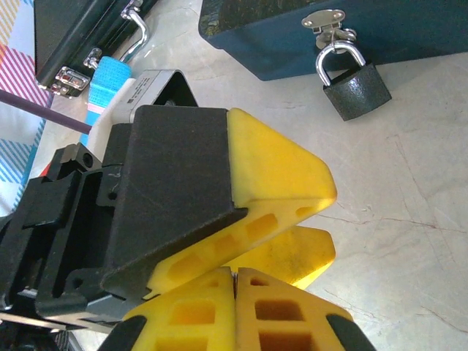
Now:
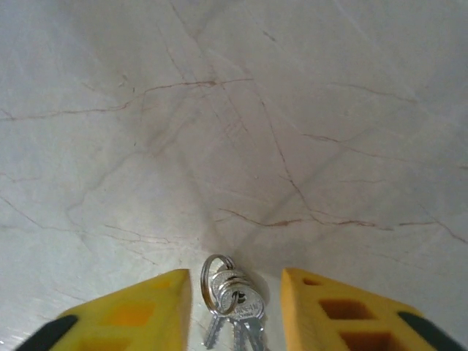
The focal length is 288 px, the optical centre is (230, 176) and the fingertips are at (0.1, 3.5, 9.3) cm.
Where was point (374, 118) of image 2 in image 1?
out of view
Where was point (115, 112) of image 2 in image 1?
[356, 224]
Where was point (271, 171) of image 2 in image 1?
out of view
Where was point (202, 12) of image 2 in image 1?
[434, 186]
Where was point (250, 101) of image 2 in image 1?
[461, 245]
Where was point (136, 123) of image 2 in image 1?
[369, 234]
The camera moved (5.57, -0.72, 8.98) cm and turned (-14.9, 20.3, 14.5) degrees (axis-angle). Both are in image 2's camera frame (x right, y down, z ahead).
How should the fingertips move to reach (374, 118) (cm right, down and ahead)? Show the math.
Match in image 1: out of view, so can't triangulate
Depth by eye ≈ 8.6 cm
Right of the camera = (x − centre x) × depth / focal length = (374 − 230) × 8.6 / 288 = 4.3 cm
Down from the camera = (y − centre y) × depth / focal length = (118 − 176) × 8.6 / 288 = -1.7 cm
Offset = (right, down, depth) − fingertips = (4.3, -1.7, 8.6) − (0.1, 3.5, 9.3) = (4.2, -5.2, -0.7) cm
Would the fingertips close on that exact spot? no
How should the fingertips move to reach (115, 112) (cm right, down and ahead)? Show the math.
Match in image 1: (356, 224)
Lens distortion: small
Corrected for the turn = (356, 224) rotated by (14.9, -20.3, -14.5) degrees = (245, 130)
Shift in x = 245 − 115 = 130 px
Pixels from centre = 245 − 230 = 15 px
Depth = (focal length × move right − pixels from centre × move ahead) / shift = (288 × 5.57 − 15 × 8.98) / 130 = (1604.16 − 134.7) / 130 = 1469.46 / 130 = 11.3 cm
Right of the camera = (x − centre x) × depth / focal length = (115 − 230) × 11.3 / 288 = -4.5 cm
Down from the camera = (y − centre y) × depth / focal length = (112 − 176) × 11.3 / 288 = -2.5 cm
Offset = (right, down, depth) − fingertips = (-4.5, -2.5, 11.3) − (0.1, 3.5, 9.3) = (-4.6, -6.0, 2.0) cm
Would the fingertips close on that exact spot? no
